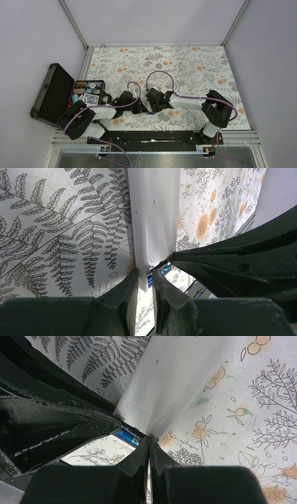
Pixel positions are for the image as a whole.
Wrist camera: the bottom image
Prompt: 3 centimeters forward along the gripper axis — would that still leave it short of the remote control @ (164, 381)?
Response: nope

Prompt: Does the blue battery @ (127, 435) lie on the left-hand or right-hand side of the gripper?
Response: left

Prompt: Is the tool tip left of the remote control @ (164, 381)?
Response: yep

